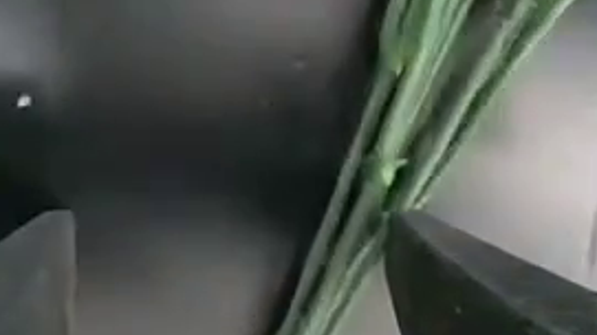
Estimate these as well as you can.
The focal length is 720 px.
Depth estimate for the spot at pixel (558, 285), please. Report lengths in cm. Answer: Around 8.5 cm
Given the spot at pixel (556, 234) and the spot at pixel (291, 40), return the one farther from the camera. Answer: The spot at pixel (556, 234)
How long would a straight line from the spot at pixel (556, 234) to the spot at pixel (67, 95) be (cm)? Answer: Around 8.8 cm
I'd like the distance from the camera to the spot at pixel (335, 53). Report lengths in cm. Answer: Around 11.5 cm
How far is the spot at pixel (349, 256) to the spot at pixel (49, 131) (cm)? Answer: Around 5.4 cm
